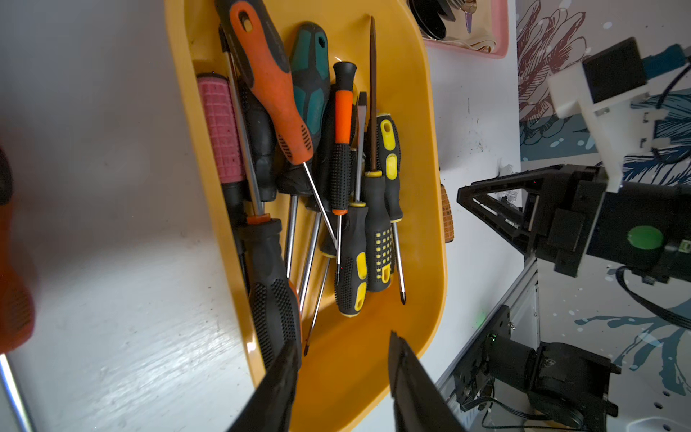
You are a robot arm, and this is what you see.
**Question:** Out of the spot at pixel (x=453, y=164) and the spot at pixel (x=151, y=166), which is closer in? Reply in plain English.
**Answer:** The spot at pixel (x=151, y=166) is closer.

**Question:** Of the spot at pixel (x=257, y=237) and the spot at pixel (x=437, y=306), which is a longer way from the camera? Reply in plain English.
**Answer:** My answer is the spot at pixel (x=437, y=306).

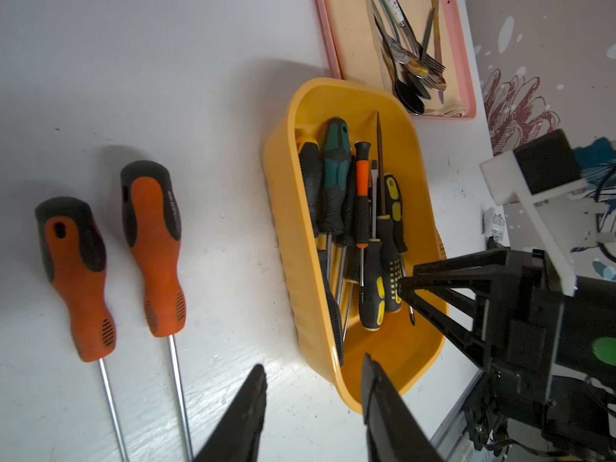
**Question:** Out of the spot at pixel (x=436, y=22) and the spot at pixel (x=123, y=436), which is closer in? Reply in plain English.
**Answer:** The spot at pixel (x=123, y=436) is closer.

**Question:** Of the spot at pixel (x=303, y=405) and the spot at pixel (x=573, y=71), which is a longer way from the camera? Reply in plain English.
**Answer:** My answer is the spot at pixel (x=573, y=71).

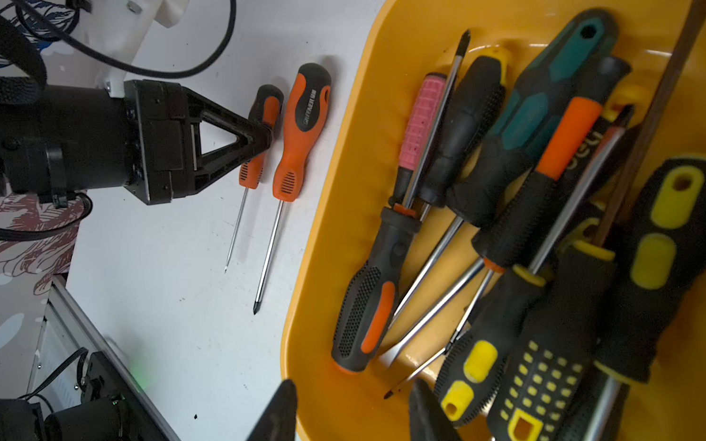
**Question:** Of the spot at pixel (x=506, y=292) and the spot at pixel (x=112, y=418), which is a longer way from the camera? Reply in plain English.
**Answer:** My answer is the spot at pixel (x=112, y=418).

